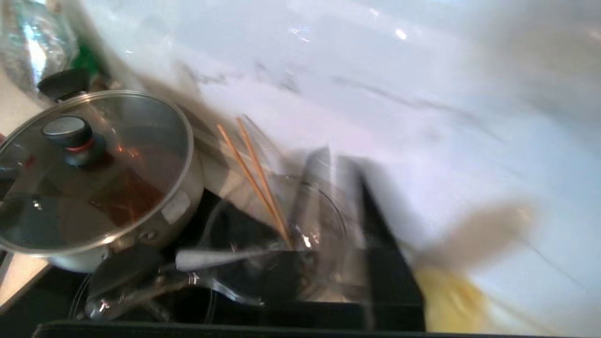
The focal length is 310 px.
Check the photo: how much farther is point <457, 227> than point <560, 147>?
Point <457, 227> is farther by 11.9 cm.
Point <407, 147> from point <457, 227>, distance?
My estimate is 11.6 cm.
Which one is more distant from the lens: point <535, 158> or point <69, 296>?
That's point <69, 296>.
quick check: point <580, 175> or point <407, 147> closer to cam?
Point <580, 175>.
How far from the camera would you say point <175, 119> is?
43.4 cm.
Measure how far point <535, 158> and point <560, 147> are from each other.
It's about 2.0 cm.
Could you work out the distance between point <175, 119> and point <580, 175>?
Estimated: 45.0 cm.
